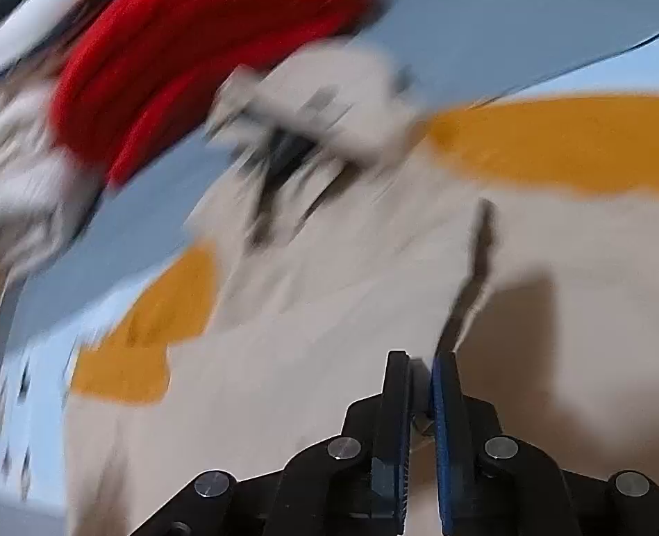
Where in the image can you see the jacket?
(347,300)

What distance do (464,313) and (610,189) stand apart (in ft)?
0.542

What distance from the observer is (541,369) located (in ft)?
0.662

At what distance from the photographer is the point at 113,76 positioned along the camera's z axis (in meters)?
0.523

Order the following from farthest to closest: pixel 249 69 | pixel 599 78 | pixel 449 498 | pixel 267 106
pixel 249 69 → pixel 267 106 → pixel 599 78 → pixel 449 498

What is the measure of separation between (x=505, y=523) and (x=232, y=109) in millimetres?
522

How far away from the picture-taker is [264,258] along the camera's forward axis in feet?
1.132

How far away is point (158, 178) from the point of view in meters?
0.623

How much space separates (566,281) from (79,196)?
31.19 inches

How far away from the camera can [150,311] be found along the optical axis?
1.411ft

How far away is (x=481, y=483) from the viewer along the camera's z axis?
71 mm

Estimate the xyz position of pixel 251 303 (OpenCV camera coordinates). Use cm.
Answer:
(-6.1, 2.7, 33.1)

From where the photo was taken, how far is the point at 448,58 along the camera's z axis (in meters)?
0.398

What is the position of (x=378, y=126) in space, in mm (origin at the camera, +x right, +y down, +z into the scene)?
(32, -99, 291)

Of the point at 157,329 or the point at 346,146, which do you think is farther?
the point at 157,329

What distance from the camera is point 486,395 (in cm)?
21.3

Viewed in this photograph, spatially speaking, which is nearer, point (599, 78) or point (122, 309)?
point (599, 78)

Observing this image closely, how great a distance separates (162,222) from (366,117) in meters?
0.355
